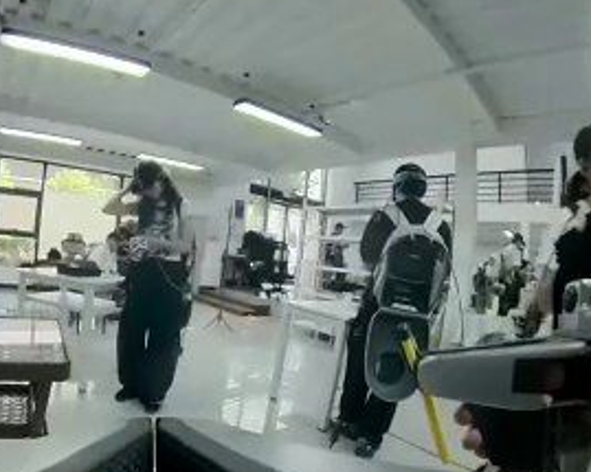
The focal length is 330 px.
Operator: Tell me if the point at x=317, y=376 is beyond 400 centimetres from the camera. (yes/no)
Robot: no
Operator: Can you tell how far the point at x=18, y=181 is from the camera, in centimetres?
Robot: About 357 centimetres from the camera.
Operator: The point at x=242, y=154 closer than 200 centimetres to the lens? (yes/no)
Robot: no
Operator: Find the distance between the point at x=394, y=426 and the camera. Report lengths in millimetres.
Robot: The depth is 2336 millimetres.
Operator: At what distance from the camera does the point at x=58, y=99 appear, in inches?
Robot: 131 inches.
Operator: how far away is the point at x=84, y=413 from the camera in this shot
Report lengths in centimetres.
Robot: Its depth is about 154 centimetres.
